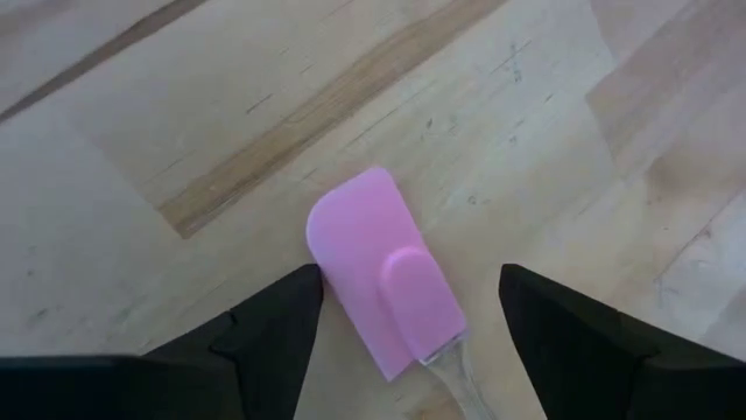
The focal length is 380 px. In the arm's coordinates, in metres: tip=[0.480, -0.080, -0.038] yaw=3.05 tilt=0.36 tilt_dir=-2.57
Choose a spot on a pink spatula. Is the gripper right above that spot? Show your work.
Pink spatula: at (379, 268)
Going straight down, the gripper lands at: (403, 273)
Offset right in the picture ≈ -0.008 m
Offset up in the picture ≈ 0.002 m
Picture right, in the arm's axes = (cos(yaw), sin(yaw)) = (cos(3.05), sin(3.05)) = (-0.996, 0.091)
Picture up, in the arm's axes = (-sin(yaw), cos(yaw)) = (-0.091, -0.996)
Move = offset right × picture right + offset up × picture up = -0.008 × (-0.996, 0.091) + 0.002 × (-0.091, -0.996) = (0.008, -0.003) m
New position = tip + move = (0.480, -0.080) + (0.008, -0.003) = (0.488, -0.083) m
Distance to move = √(0.008² + (-0.003)²) = 0.009 m
Lined up (within 0.02 m)? 0.009 < 0.02, so yes
